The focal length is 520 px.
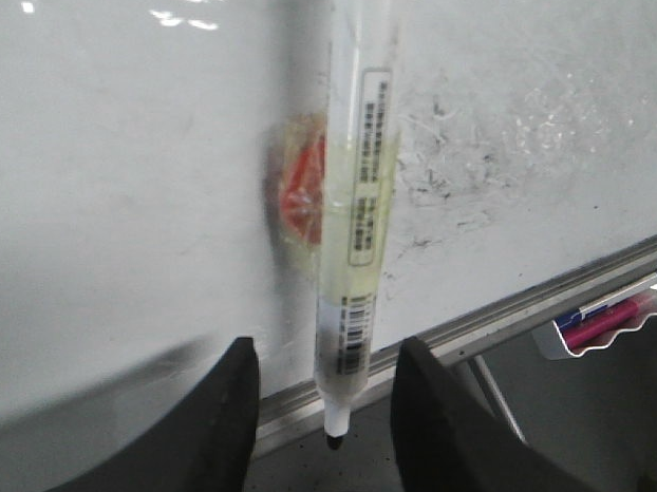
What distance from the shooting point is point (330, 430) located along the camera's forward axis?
151mm

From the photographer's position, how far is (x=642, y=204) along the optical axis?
9.25 inches

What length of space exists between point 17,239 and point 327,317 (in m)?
0.069

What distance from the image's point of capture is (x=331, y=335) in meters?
0.131

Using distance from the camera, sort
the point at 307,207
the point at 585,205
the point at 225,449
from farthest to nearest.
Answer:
the point at 585,205 > the point at 307,207 > the point at 225,449

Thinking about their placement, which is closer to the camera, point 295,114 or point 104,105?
point 104,105

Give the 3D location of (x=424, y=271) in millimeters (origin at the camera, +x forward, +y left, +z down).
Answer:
(178, -33, 9)

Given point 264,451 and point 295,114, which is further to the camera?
point 264,451

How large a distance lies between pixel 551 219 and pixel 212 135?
5.61 inches

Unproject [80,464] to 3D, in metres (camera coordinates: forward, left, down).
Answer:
(0.140, 0.065, 0.057)

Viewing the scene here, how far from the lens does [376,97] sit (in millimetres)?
104

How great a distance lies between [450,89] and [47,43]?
10.1 centimetres

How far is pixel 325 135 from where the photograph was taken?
0.388 feet

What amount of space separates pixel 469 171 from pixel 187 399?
11.7cm

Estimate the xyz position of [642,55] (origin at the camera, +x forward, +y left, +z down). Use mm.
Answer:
(187, -113, -69)

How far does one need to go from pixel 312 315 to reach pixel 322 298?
0.032 meters

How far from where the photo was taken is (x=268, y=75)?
118mm

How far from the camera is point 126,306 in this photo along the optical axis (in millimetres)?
126

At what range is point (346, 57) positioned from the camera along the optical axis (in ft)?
0.331

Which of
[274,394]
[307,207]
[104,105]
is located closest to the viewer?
[104,105]

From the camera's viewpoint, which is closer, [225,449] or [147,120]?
[225,449]

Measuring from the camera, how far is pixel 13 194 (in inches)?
4.02

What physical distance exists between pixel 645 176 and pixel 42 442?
0.241 m
